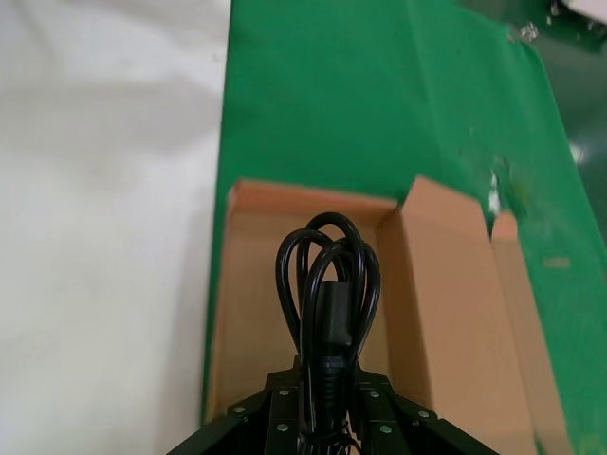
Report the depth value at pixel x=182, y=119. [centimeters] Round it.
41 centimeters
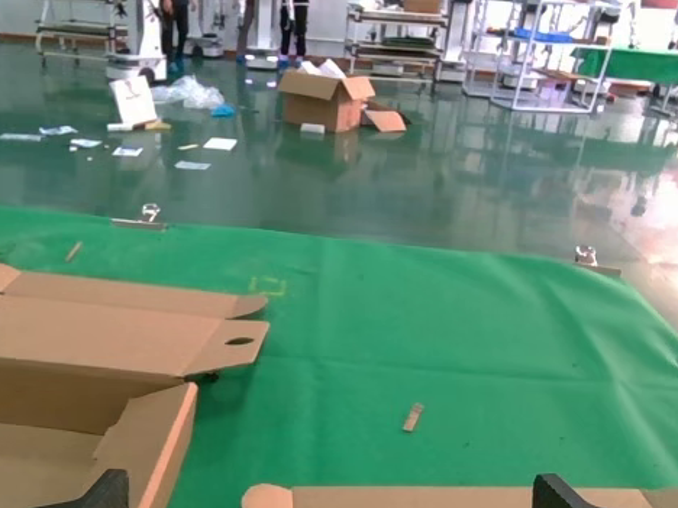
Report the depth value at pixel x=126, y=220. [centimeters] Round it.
75 centimeters
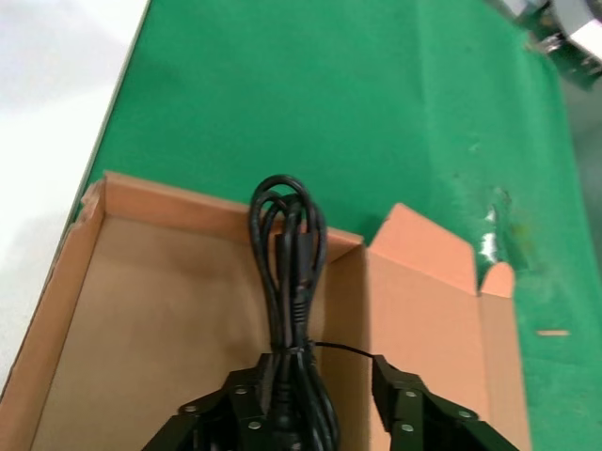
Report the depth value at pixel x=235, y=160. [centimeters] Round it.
30 centimeters
